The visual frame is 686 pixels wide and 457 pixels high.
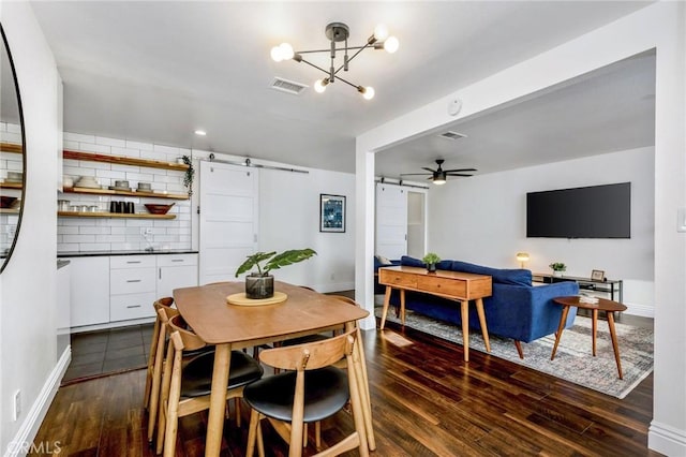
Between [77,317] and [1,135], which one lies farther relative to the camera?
[77,317]

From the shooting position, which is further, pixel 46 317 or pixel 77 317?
pixel 77 317

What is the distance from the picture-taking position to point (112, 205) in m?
4.35

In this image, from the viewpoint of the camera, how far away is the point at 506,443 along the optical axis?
1.86 meters

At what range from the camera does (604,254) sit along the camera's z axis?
17.2 feet

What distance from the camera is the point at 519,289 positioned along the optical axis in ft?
10.3

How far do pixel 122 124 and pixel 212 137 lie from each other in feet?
3.37

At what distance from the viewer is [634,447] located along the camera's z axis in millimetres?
1822

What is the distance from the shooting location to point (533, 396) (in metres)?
2.40

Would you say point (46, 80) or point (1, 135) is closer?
point (1, 135)

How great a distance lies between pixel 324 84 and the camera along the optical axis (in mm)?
2238

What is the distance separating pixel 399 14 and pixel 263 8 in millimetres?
805

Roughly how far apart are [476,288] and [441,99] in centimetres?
185

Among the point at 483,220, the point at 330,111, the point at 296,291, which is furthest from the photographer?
the point at 483,220

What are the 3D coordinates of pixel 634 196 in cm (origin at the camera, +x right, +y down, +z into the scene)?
(440, -48, 494)

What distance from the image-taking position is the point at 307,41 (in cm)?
223

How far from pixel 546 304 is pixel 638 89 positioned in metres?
2.11

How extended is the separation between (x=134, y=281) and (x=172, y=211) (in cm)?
122

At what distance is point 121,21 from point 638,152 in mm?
6474

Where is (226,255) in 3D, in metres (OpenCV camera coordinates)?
(-1.86, 0.44, 5.22)

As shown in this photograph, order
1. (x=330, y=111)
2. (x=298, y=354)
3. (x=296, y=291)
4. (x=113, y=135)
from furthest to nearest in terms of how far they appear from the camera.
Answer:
(x=113, y=135), (x=330, y=111), (x=296, y=291), (x=298, y=354)

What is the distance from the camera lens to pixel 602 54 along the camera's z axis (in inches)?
81.8

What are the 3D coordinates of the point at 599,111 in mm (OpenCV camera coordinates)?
(2700, -1235, 3436)
